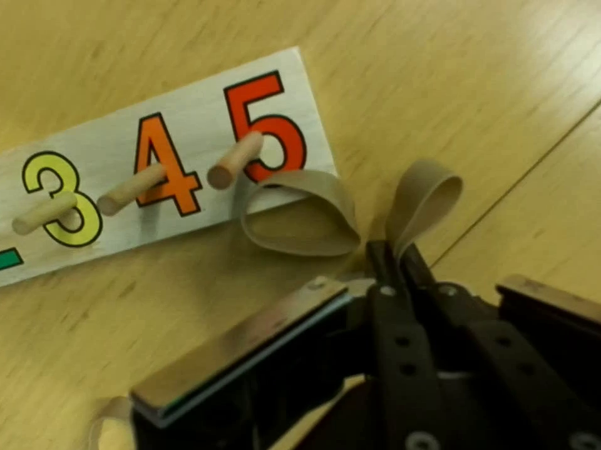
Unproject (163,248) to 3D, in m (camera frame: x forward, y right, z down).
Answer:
(0.206, -0.060, 0.010)

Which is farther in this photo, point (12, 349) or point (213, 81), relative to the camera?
point (12, 349)

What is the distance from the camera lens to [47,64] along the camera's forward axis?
0.185m

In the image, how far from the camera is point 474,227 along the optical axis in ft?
0.606

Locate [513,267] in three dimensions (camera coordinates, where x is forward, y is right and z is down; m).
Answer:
(0.188, 0.089, 0.018)

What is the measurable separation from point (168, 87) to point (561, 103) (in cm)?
14.8

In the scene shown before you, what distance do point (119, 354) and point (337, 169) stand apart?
5.59 inches

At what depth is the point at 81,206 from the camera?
19.1 cm

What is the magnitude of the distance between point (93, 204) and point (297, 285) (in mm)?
91

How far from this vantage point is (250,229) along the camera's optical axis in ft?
0.626

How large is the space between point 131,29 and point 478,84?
132 mm

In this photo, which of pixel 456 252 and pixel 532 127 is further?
pixel 456 252

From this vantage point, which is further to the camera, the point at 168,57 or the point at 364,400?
the point at 168,57

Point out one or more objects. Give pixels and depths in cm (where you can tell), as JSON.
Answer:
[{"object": "tan band", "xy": [410, 194]}, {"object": "number board", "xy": [196, 147], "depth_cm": 17.7}]

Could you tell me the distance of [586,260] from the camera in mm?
183

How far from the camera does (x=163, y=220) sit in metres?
0.189

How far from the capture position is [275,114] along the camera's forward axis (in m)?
0.169

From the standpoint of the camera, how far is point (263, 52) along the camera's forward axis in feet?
0.567
